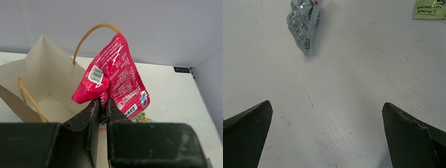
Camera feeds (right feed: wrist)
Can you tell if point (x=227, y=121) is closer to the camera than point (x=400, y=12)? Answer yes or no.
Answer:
yes
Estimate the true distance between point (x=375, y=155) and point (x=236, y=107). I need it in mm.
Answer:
approximately 245 mm
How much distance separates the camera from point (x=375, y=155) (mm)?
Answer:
approximately 282 mm
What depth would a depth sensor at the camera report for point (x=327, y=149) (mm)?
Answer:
approximately 299 mm
